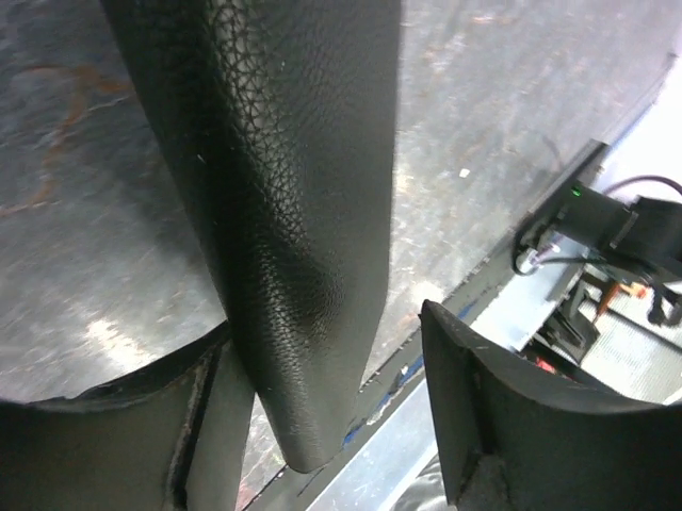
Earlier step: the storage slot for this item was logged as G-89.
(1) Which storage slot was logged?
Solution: The logged storage slot was G-89.
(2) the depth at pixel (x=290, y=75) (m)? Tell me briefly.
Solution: Close to 0.075 metres.
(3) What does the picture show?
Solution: A black, leather-textured object reaches down between two dark gripper fingers, above a mottled grey surface with some dark equipment and cables off to the right.
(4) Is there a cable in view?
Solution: Yes, on the right.
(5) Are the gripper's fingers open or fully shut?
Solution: Open, with a gap between them.
